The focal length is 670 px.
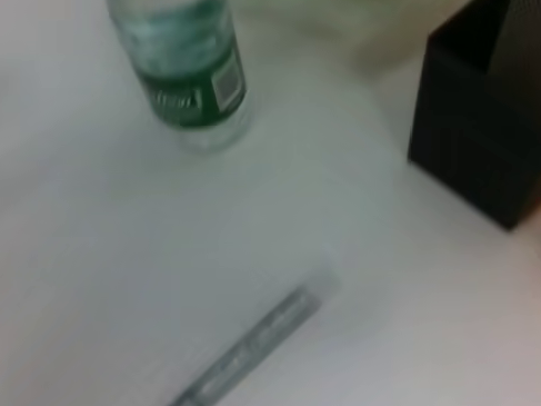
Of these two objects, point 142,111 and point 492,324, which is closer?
point 492,324

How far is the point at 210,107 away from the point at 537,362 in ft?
0.694

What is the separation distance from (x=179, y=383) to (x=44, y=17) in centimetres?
28.4

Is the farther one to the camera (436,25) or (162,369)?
(436,25)

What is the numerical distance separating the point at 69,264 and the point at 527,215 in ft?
0.836

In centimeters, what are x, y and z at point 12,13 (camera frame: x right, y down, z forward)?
(-18.6, -13.7, 48.2)

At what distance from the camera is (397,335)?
35.1cm

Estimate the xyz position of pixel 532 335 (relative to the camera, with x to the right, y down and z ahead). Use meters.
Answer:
(0.131, 0.066, 0.345)

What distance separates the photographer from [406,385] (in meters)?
0.340

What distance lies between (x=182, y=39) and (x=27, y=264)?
6.46 inches

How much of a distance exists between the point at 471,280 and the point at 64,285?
22.3 cm

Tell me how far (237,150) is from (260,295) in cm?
9.4

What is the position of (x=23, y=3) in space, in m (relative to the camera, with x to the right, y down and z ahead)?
(-0.180, -0.145, 0.486)

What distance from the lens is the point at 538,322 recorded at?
13.69 inches

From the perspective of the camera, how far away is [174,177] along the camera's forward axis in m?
0.406

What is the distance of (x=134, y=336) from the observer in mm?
363

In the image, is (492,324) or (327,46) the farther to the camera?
(327,46)

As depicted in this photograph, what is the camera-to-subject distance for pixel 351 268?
36.9cm

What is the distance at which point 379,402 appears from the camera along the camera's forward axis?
337mm

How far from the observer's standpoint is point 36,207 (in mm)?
405

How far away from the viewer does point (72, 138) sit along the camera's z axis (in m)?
0.426
